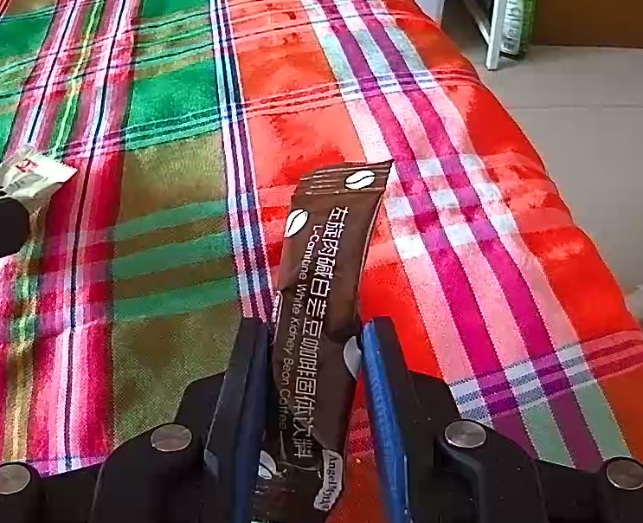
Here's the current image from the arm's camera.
Query: Compare the depth of the point at (x=202, y=489) and the point at (x=626, y=326); which is closer to the camera?
Result: the point at (x=202, y=489)
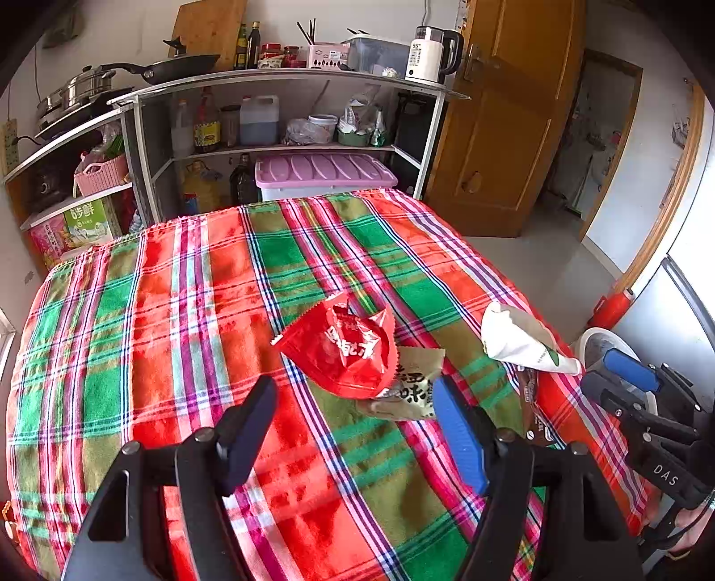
Query: Compare the depth of the point at (x=383, y=105) and the point at (x=236, y=424); which is closer to the camera?
Result: the point at (x=236, y=424)
